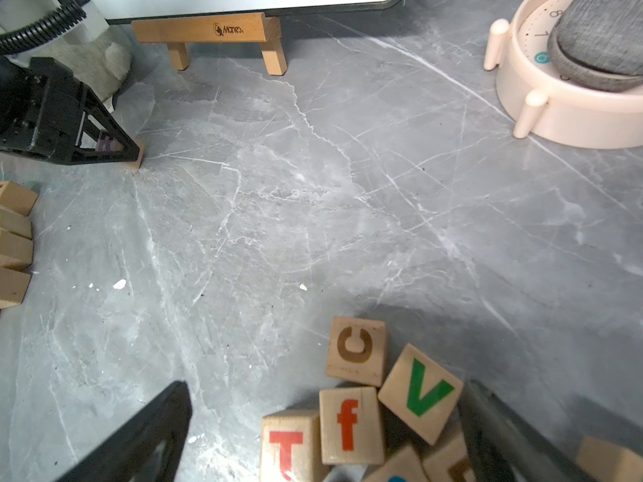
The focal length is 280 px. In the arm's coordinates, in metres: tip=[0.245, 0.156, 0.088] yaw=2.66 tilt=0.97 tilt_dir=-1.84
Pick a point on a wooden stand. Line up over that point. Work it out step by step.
Wooden stand: at (240, 28)
Where the gripper would land: (347, 395)
Error right in the picture ≈ -0.083 m
Error up in the picture ≈ 0.290 m
Picture right, in the arm's axes = (cos(yaw), sin(yaw)) = (cos(2.66), sin(2.66)) = (-0.886, 0.463)
Picture up, in the arm's axes = (-sin(yaw), cos(yaw)) = (-0.463, -0.886)
Move = error right * picture right + error up * picture up = -0.083 * (-0.886, 0.463) + 0.290 * (-0.463, -0.886) = (-0.061, -0.295) m
New position = tip + move = (0.245, 0.156) + (-0.061, -0.295) = (0.184, -0.139) m
Distance to move = sqrt((-0.061)^2 + (-0.295)^2) = 0.301 m
Lined up before moving (within 0.02 m)? 0.301 >= 0.02, so no
